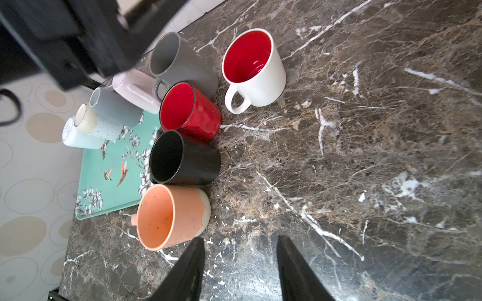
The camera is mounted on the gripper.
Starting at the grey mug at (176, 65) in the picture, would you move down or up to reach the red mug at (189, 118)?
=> Down.
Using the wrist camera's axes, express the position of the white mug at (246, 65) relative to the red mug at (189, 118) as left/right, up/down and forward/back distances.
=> Right by 94 mm, then up by 92 mm, then forward by 24 mm.
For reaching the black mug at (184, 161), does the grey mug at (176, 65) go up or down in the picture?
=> Down.
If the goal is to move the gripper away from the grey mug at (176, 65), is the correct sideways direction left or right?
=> Right.
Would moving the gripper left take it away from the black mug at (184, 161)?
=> No.
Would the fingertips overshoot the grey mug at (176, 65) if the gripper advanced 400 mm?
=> Yes.
